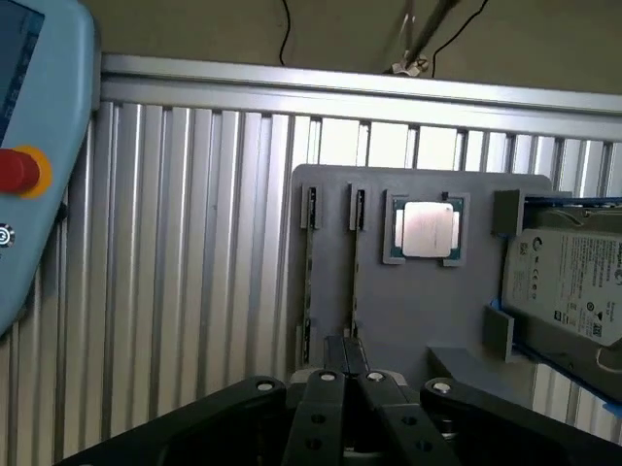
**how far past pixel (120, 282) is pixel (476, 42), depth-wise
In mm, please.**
775 mm

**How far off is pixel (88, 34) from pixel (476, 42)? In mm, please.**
1125 mm

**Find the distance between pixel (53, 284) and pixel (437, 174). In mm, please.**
327 mm

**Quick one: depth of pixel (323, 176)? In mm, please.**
302 mm

